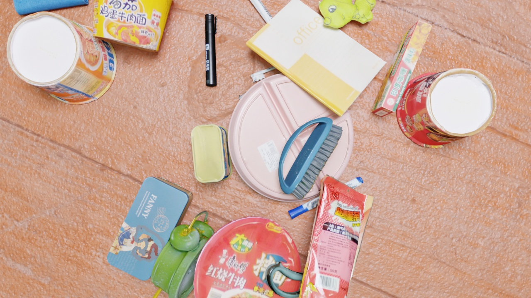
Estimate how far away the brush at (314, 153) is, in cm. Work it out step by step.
Edges: (328, 117), (283, 192)
Actual size across the line of sight ≈ 14.3 cm
Apparent size = √((328 − 283)² + (192 − 117)²) = 87 px
Focal length ≈ 380 px
Depth = focal length × actual size / apparent size = 380 × 14.3 / 87 = 62.5 cm
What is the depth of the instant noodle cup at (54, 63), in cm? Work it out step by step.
Edges: (9, 36), (113, 80)
Actual size across the line of sight ≈ 19.7 cm
Apparent size = √((113 − 9)² + (80 − 36)²) = 113 px
Depth = focal length × actual size / apparent size = 380 × 19.7 / 113 = 66.2 cm
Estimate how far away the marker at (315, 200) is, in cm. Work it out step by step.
Edges: (289, 215), (362, 179)
Actual size across the line of sight ≈ 14.6 cm
Apparent size = √((362 − 289)² + (215 − 179)²) = 81 px
Depth = focal length × actual size / apparent size = 380 × 14.6 / 81 = 68.5 cm
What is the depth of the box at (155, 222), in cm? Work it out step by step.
Edges: (171, 182), (127, 272)
Actual size across the line of sight ≈ 17.8 cm
Apparent size = √((171 − 127)² + (272 − 182)²) = 100 px
Depth = focal length × actual size / apparent size = 380 × 17.8 / 100 = 67.6 cm
